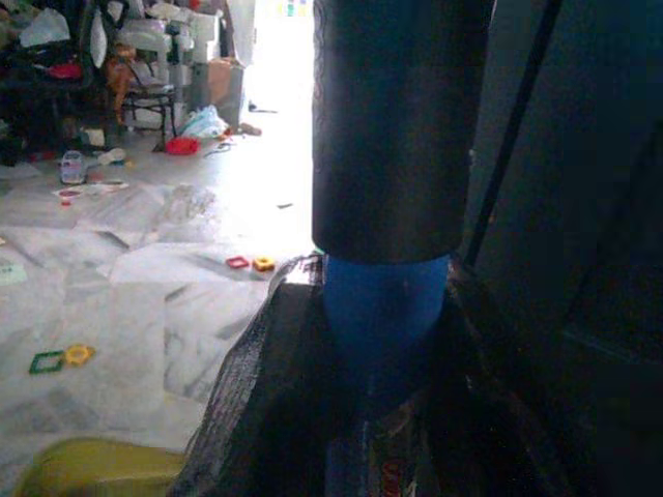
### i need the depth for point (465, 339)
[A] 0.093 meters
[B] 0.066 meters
B

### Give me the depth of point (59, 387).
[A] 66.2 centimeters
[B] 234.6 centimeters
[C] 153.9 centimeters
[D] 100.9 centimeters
D

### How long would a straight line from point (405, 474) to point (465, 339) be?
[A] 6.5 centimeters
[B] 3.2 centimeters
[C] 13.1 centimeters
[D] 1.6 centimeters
B

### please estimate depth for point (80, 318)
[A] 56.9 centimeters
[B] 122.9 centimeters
B

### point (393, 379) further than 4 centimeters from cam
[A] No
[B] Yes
B

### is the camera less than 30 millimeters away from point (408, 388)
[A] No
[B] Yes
A

